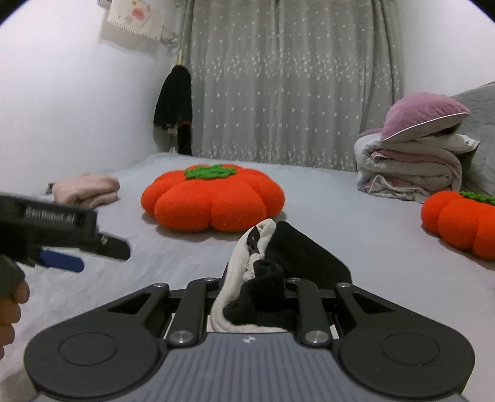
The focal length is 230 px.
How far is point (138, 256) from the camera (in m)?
0.400
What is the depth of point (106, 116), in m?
1.692
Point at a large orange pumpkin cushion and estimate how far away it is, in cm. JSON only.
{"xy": [222, 197], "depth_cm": 48.8}
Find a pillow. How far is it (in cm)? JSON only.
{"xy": [420, 115], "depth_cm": 63.2}
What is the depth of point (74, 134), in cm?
140.8
